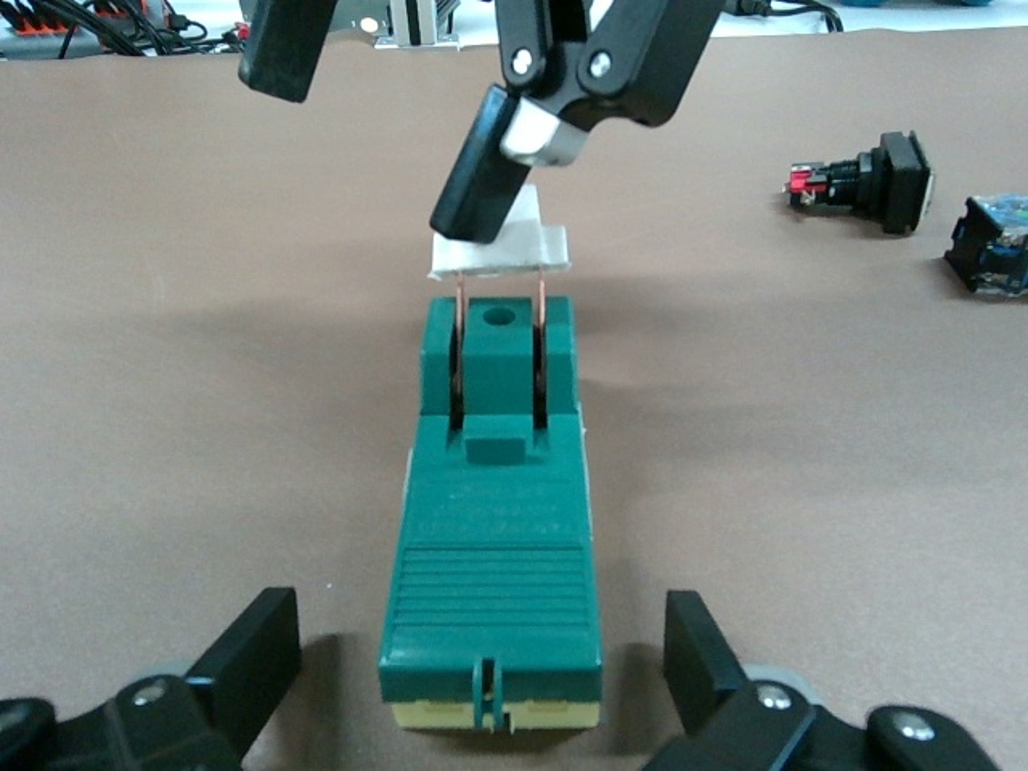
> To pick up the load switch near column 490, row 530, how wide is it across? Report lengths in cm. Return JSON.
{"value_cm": 4.2}
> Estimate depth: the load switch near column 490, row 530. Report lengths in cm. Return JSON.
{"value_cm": 13.7}
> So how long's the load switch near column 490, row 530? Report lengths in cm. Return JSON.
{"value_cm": 10.9}
